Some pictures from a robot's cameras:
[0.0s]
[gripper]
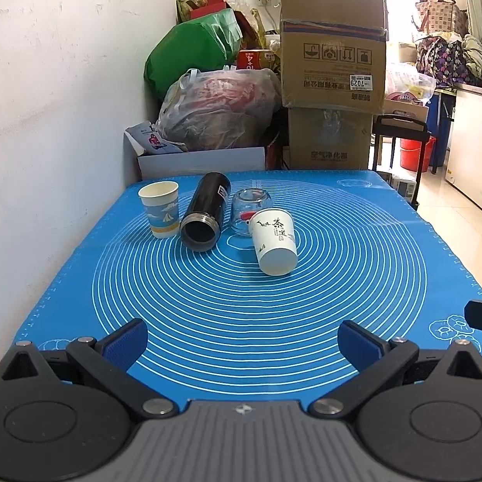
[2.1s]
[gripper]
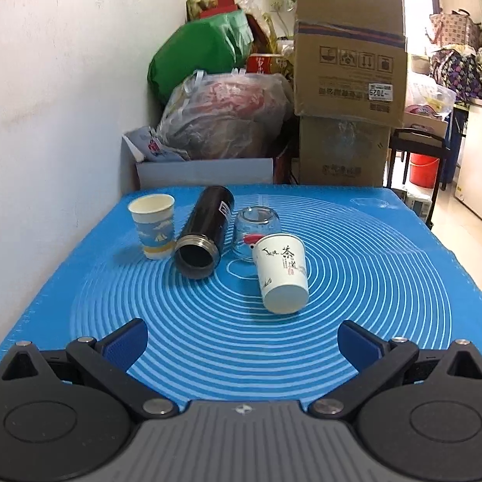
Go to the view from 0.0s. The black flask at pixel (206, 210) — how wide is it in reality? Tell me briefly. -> 6.2 cm wide.
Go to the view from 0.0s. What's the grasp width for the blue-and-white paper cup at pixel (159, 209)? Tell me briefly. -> Around 6.0 cm, I'd say.
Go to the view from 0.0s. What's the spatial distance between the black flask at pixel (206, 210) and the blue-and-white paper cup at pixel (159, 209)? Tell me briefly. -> Around 8.6 cm, point to point.
